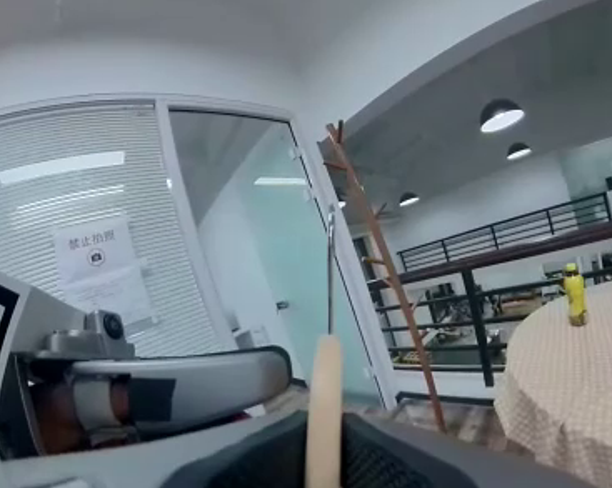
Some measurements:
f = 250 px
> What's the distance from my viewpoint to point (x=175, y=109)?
Around 1379 millimetres
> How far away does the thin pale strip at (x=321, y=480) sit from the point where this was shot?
Around 70 millimetres
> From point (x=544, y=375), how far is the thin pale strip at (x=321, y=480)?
Around 761 millimetres
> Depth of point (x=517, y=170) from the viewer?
Around 5072 millimetres
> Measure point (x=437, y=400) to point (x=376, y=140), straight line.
Around 5463 millimetres
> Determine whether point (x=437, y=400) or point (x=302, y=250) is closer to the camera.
Point (x=437, y=400)
